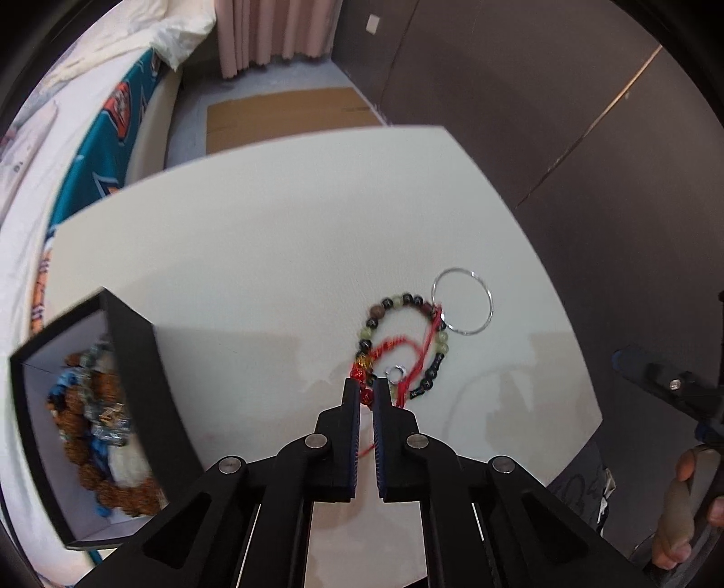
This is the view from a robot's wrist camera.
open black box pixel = (135, 343)
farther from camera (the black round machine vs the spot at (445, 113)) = Not in frame
